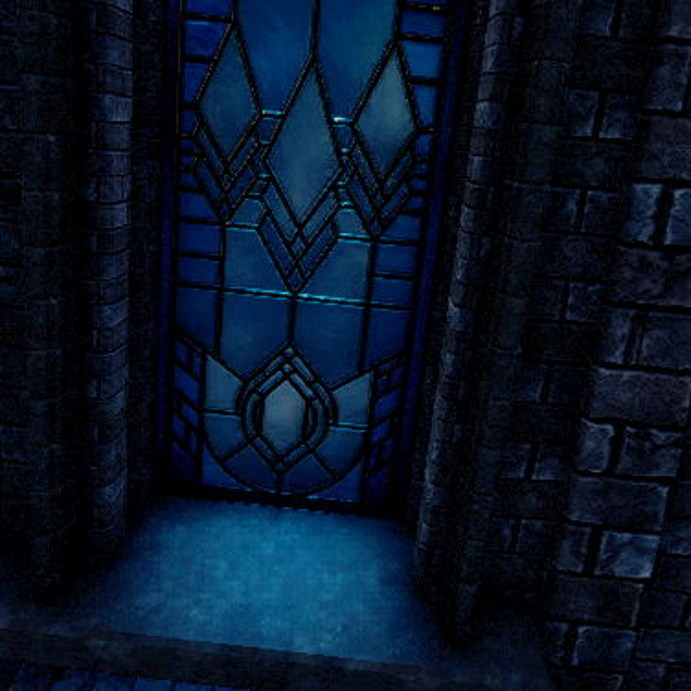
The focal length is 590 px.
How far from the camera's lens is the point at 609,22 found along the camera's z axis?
1.99 meters

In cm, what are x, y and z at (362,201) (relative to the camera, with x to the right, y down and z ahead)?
(8, -67, 265)

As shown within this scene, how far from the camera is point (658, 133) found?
2051 millimetres

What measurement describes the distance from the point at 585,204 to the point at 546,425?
935 mm

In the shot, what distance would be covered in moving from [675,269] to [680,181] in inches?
13.2

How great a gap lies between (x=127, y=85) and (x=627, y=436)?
247cm

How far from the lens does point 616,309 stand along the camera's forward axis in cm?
228

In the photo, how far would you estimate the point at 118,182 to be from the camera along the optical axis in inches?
90.2

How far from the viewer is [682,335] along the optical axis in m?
2.30

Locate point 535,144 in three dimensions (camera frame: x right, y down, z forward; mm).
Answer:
(638, -679, 1891)

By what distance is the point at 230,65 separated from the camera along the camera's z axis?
8.11 feet

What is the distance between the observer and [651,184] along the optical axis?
2.11m

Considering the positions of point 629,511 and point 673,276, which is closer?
point 673,276

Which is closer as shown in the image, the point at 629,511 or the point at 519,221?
the point at 519,221

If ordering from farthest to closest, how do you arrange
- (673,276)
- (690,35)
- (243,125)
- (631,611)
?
(631,611)
(243,125)
(673,276)
(690,35)

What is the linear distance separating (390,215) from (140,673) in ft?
7.16

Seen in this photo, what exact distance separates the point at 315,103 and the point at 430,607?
90.3 inches

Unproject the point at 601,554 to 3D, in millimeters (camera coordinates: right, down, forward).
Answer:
(1110, 880, 2651)

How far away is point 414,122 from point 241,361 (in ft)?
4.62

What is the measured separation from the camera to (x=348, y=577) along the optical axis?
286 centimetres

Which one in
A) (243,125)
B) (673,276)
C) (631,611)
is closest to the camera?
(673,276)

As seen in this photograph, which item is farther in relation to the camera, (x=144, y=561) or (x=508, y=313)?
(x=144, y=561)

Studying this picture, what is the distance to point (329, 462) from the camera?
311 cm
